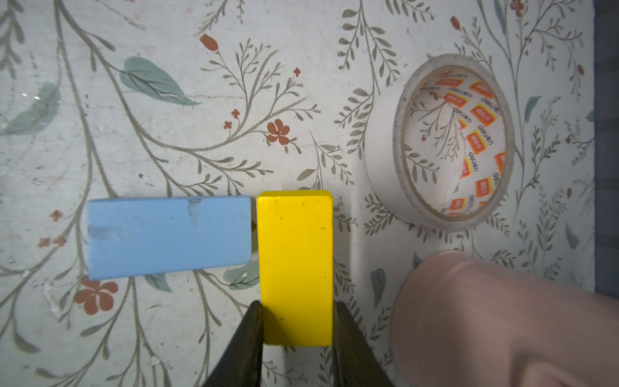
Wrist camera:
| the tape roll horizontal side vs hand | right |
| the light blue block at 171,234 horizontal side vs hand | left |
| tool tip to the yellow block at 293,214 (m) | 0.044 |
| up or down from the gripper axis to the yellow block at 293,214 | up |
